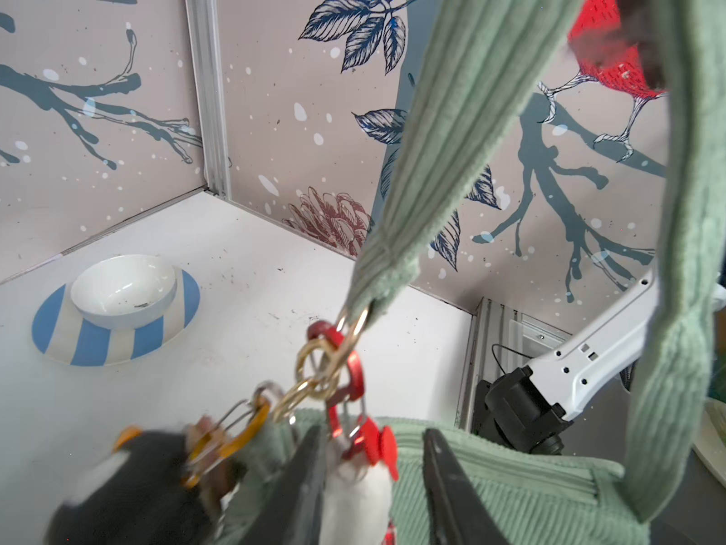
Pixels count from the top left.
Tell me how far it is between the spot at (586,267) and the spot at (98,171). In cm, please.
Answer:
Roughly 96.3 centimetres.
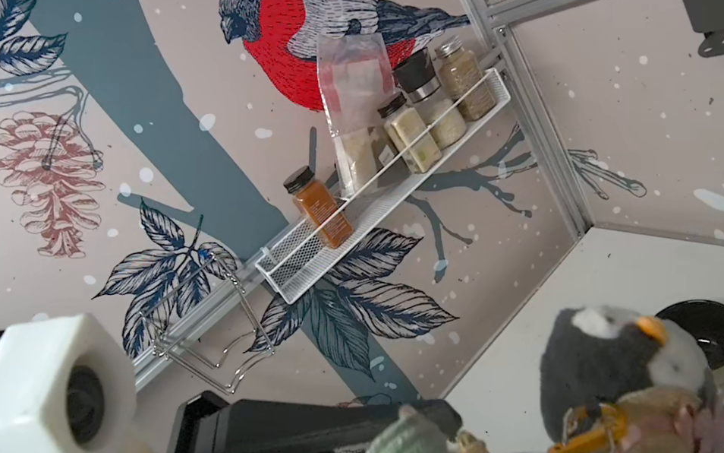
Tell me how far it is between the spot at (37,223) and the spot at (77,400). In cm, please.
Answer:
Roughly 62.8 centimetres.
